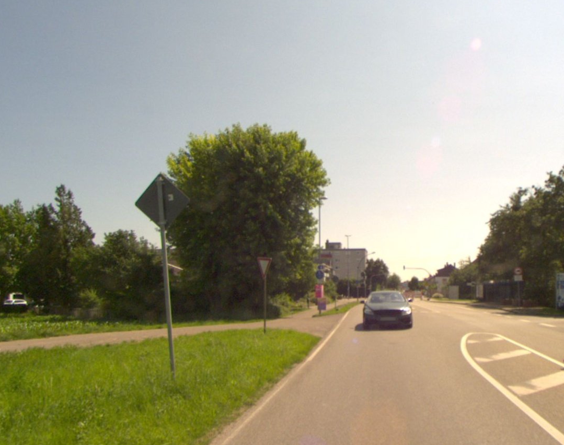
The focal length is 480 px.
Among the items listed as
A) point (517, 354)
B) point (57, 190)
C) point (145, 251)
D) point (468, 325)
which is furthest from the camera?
point (57, 190)

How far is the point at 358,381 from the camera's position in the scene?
27.0 feet

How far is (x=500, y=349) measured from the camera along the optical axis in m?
11.5

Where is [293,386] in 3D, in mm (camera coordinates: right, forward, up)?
(234, 8085, -2852)

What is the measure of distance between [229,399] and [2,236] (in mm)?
68895

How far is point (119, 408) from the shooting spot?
5.92m

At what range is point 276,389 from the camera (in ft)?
25.5

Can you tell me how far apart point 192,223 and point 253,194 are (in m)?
5.04

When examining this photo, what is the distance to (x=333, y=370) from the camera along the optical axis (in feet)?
31.3

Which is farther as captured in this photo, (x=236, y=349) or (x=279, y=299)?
(x=279, y=299)

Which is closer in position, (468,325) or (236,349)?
(236,349)

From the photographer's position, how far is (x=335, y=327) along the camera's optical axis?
1993cm

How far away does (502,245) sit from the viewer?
147 ft

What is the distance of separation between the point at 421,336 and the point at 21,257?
62.8 m

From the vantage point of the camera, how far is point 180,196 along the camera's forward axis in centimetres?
3533

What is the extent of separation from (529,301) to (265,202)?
2351cm

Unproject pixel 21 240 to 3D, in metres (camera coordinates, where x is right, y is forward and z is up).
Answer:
(-30.59, 65.72, -2.79)

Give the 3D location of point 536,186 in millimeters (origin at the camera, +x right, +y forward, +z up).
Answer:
(25633, 44883, 3853)

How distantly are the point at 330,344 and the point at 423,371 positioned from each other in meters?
5.03

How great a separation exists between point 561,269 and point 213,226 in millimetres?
27425

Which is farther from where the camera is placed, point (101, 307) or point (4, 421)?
point (101, 307)

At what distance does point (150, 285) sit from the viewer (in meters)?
41.5

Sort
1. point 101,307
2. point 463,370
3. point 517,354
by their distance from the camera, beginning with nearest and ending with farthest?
point 463,370, point 517,354, point 101,307
